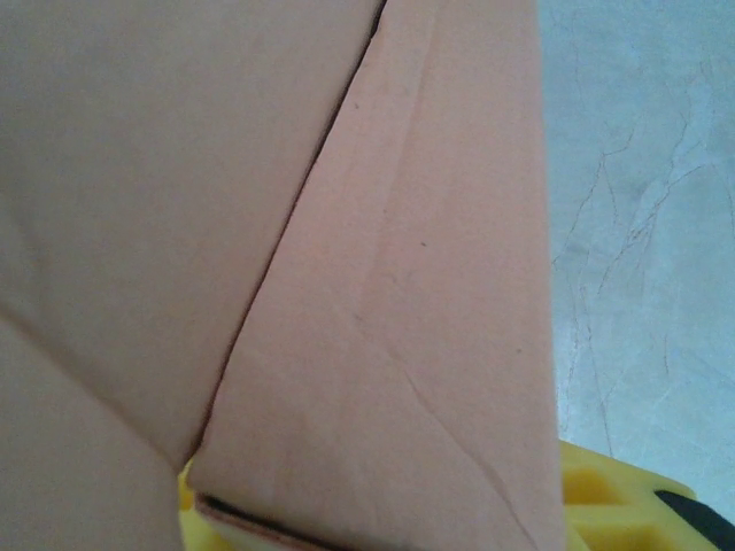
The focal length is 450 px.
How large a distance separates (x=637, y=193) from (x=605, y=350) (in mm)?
92

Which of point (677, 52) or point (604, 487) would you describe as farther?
point (677, 52)

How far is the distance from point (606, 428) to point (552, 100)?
17.7cm

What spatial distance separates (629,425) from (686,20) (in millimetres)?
278

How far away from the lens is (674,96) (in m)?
0.264

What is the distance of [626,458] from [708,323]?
0.260 feet

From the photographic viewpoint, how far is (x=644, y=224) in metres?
0.224

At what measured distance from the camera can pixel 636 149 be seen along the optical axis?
24.4cm

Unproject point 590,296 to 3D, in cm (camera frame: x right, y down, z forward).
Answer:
(10.5, 0.9, 20.4)

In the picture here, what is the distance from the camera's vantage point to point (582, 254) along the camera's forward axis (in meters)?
0.213

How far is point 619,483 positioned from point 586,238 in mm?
177

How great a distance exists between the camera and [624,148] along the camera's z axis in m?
0.244

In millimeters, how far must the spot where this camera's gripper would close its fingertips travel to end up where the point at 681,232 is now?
215

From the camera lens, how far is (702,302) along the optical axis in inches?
8.19

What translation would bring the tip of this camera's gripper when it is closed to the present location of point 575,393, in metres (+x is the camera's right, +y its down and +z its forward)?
(0.088, 0.013, 0.092)

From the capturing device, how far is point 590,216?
0.731 ft

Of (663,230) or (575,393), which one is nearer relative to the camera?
(575,393)

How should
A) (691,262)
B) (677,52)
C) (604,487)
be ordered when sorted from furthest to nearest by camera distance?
1. (677,52)
2. (691,262)
3. (604,487)

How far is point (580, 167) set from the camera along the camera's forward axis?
23.5 cm

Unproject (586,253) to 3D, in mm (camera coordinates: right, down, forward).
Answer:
(107, -11, 214)

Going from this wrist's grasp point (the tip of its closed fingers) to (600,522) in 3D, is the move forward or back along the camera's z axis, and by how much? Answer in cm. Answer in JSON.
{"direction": "back", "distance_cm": 3.8}

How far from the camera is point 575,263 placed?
0.692 ft

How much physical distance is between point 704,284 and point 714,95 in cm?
13.4

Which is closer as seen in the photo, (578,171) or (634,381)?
(634,381)

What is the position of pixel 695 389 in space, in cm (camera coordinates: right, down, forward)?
(14.3, 4.8, 19.0)

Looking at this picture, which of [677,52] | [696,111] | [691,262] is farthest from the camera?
[677,52]
